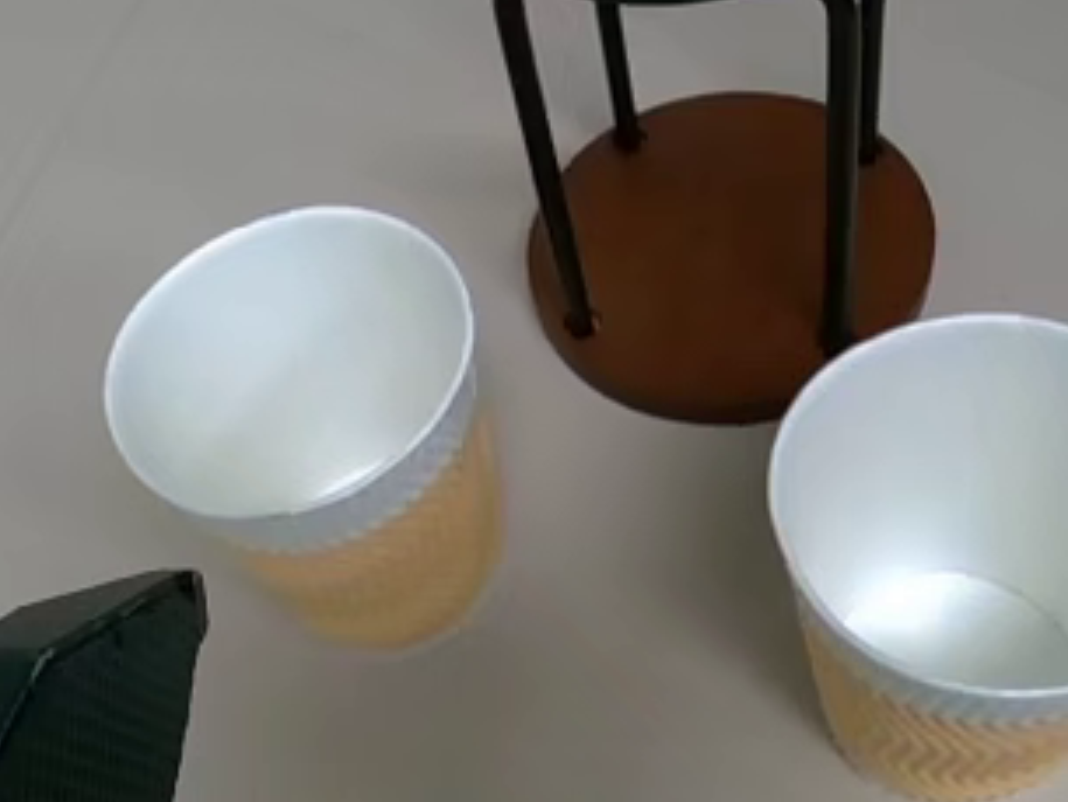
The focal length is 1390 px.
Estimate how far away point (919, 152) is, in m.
0.372
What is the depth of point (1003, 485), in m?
0.266
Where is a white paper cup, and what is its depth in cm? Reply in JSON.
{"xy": [292, 376], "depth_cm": 29.8}
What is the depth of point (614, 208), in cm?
37.1
